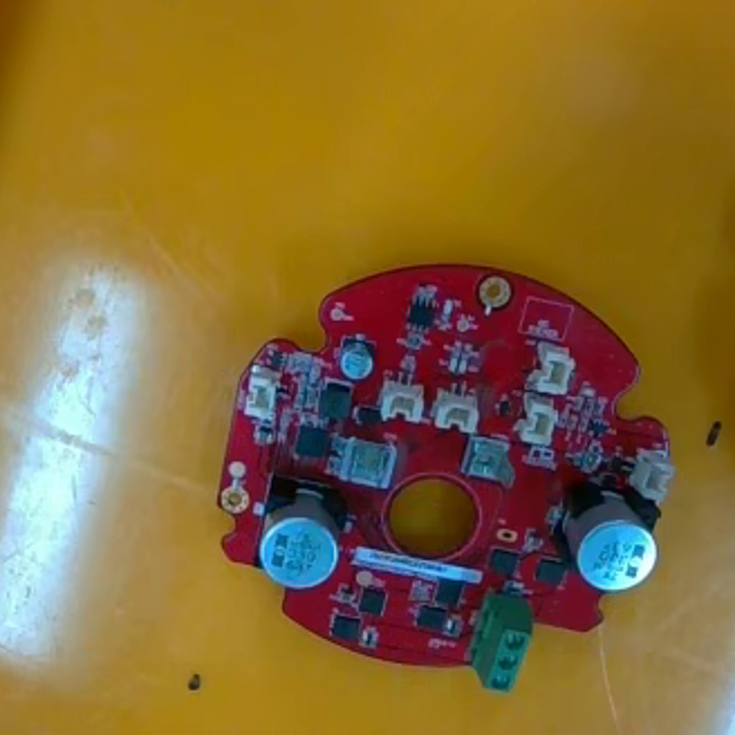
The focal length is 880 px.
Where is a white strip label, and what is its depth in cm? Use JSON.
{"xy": [373, 559], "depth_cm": 19.2}
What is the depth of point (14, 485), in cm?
19.7
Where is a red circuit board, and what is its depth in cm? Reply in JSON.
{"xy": [442, 330], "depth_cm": 17.5}
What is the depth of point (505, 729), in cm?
20.6
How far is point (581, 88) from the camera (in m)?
0.181
